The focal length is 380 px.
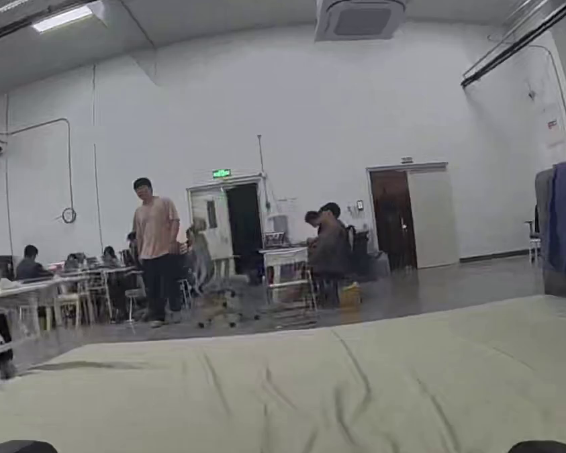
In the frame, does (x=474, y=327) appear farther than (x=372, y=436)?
Yes

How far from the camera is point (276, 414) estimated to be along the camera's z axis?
674mm

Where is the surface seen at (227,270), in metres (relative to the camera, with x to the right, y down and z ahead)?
(-0.618, 0.487, 4.240)

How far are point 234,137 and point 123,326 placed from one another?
431.5 centimetres

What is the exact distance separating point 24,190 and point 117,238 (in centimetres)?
268.0

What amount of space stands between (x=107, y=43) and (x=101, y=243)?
416.1cm

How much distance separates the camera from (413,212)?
723.7cm

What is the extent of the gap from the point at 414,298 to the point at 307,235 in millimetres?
3082

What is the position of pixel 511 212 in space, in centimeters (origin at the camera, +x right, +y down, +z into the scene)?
(481.5, -37.0, 715.6)

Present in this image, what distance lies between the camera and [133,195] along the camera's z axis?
23.955ft

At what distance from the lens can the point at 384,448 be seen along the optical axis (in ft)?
1.637

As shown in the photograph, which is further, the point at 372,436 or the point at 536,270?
the point at 536,270

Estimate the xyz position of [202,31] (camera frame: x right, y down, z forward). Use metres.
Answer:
(-1.640, -4.076, 7.204)

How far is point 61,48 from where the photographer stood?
6.445 metres

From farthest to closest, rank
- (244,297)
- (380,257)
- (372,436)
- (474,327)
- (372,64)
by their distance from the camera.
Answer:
1. (372,64)
2. (380,257)
3. (244,297)
4. (474,327)
5. (372,436)

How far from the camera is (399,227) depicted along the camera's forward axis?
7235mm

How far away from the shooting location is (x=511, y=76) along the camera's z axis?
7236 mm

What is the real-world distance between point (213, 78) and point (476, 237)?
20.519 ft

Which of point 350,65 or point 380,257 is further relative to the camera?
point 350,65

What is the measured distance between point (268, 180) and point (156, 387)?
6557 millimetres

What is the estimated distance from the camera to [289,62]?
737.5 cm

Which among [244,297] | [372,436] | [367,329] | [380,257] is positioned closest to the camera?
[372,436]

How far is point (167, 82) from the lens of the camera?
24.330ft
